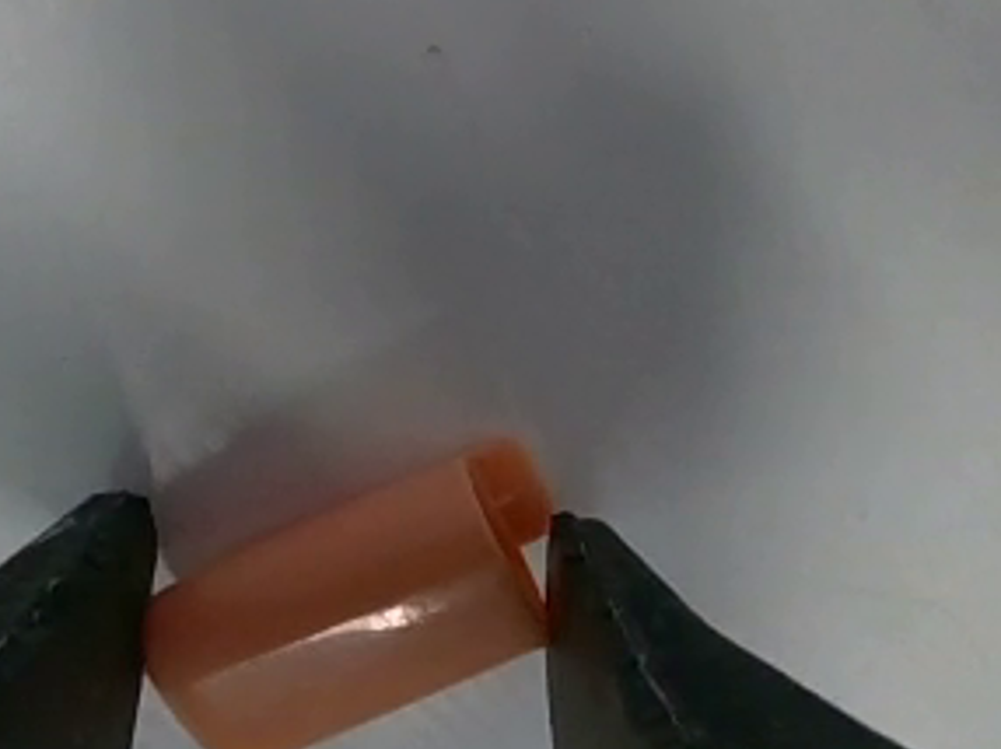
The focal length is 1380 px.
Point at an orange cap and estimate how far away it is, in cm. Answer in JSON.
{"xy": [386, 600], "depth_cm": 13.8}
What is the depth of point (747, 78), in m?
0.132
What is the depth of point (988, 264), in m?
0.143
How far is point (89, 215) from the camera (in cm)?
13.4
